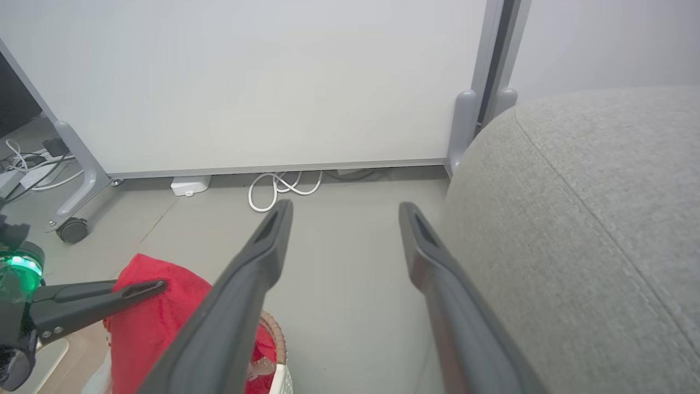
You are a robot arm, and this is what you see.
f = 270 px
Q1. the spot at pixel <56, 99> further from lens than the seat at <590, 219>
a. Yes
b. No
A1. a

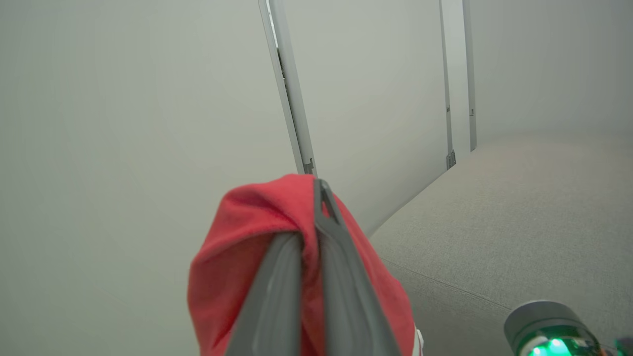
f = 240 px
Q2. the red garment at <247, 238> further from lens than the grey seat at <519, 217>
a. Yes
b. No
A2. b

